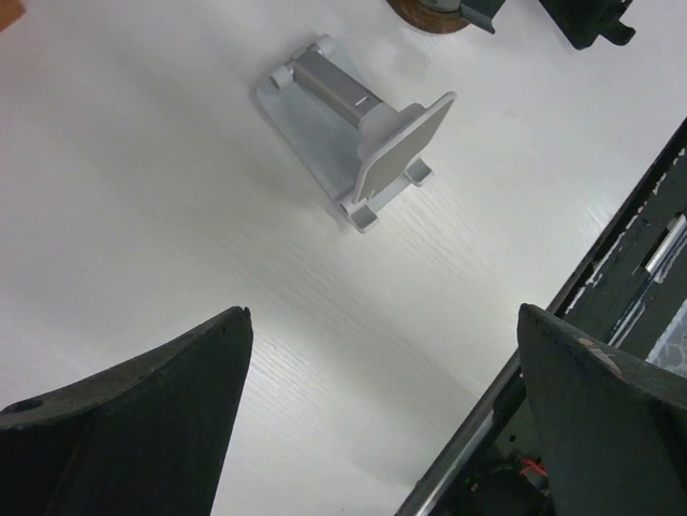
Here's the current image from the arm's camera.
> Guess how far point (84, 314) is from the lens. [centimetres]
About 28 cm
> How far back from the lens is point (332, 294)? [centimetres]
About 32 cm
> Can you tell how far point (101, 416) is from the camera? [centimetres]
About 8 cm
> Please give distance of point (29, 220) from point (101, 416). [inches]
About 9 in
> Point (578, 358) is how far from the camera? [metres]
About 0.10 m
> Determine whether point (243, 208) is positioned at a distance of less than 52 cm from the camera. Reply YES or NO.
YES
